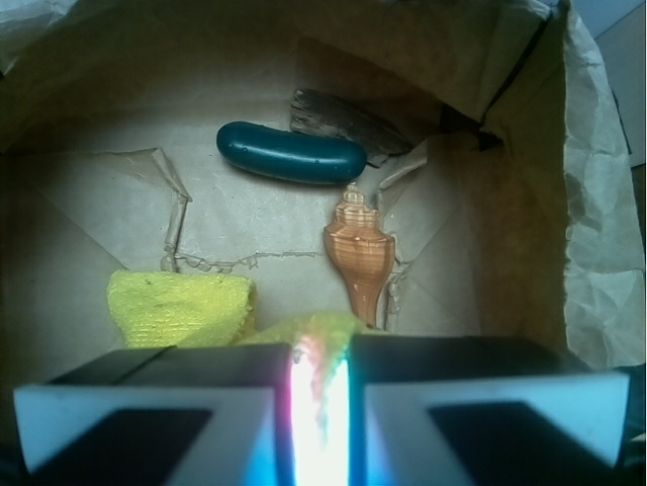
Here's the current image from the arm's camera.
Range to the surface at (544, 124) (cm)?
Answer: 9.5
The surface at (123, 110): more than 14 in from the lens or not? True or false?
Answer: false
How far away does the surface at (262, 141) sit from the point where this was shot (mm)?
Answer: 158
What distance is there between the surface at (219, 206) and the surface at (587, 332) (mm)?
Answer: 154
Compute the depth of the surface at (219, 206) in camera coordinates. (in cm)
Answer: 16.9
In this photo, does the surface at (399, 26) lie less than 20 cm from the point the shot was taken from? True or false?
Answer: true
